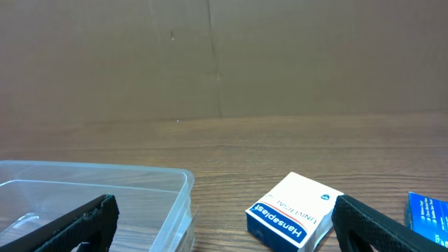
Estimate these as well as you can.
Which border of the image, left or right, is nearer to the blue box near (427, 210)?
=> Right.
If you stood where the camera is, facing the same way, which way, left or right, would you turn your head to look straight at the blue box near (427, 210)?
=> Right.
